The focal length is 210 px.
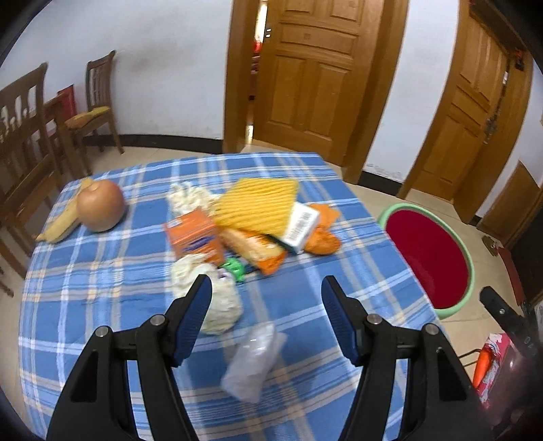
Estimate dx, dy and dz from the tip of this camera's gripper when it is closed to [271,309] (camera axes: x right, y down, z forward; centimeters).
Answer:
(0.3, 4.8, 6.1)

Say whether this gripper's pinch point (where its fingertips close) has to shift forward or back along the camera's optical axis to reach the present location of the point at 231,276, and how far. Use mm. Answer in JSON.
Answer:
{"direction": "forward", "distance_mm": 63}

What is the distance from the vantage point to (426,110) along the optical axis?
0.879 meters

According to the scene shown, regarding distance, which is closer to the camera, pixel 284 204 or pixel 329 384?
pixel 329 384

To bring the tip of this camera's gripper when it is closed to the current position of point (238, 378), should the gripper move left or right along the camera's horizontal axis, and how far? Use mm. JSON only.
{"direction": "left", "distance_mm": 22}

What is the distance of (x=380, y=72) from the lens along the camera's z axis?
2.710 ft

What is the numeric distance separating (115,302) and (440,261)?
0.596 metres

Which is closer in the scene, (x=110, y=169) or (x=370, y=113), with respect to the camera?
(x=370, y=113)

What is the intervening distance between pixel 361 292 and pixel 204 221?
0.186 meters

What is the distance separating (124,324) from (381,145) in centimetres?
146.5

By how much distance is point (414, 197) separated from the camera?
56.41 inches

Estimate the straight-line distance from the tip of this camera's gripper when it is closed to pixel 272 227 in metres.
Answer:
0.078

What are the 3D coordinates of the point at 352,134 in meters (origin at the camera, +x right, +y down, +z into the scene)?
(0.597, -0.638, 1.305)

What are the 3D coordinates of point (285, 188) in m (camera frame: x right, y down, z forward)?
(0.018, -0.040, 0.231)

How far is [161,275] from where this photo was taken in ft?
0.650

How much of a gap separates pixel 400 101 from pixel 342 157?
65.3cm

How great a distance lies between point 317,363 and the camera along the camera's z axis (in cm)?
15.7

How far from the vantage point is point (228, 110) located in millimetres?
1193

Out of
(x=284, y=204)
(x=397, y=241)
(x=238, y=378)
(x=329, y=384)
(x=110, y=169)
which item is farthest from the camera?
(x=110, y=169)

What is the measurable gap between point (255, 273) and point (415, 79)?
1.377 m

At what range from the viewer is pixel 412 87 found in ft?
2.671

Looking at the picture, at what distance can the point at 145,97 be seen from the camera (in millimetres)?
1150

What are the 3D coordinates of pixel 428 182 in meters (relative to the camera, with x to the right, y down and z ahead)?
(1.449, -0.381, 1.456)

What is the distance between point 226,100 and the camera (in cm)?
114.0

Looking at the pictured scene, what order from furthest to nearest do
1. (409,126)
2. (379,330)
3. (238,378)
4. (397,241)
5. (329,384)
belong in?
1. (409,126)
2. (397,241)
3. (329,384)
4. (238,378)
5. (379,330)

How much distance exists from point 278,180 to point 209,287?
0.162 metres

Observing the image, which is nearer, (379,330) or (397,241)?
(379,330)
